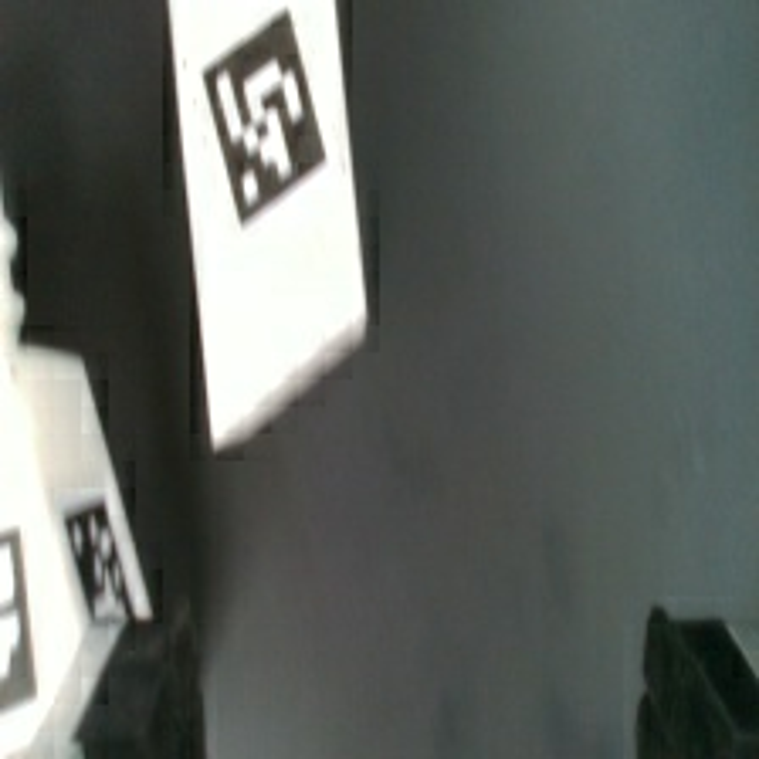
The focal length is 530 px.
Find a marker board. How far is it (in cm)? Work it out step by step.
Pixel: (279, 238)
Opposite edges: (192, 225), (354, 209)
Apparent size = sqrt((354 - 192)^2 + (225 - 209)^2) = 163 px
Physical size ≈ 3.4 cm
Depth = focal length * physical size / apparent size = 530 * 3.4 / 163 = 11.1 cm
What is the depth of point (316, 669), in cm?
14.6
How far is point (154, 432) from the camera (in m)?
0.145
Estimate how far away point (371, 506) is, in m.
0.148
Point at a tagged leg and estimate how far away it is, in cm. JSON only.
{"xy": [52, 526], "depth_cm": 11.3}
